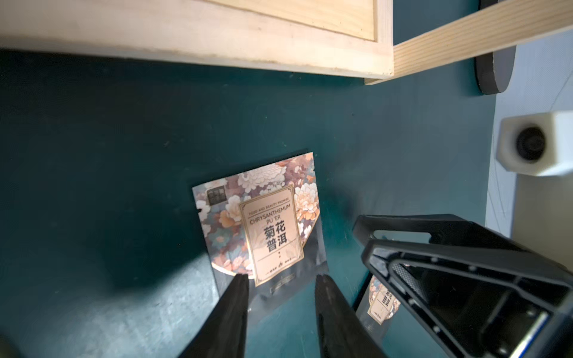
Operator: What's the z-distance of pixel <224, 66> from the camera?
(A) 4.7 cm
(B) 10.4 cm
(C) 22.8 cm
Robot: B
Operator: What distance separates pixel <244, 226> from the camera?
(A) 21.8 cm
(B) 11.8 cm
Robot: B
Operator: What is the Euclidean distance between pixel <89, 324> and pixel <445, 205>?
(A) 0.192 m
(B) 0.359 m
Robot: B
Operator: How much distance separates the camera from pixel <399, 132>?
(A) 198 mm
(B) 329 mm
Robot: A
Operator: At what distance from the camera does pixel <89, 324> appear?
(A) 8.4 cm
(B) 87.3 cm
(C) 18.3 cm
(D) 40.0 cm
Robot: A
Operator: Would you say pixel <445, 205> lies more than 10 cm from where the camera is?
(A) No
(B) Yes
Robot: B
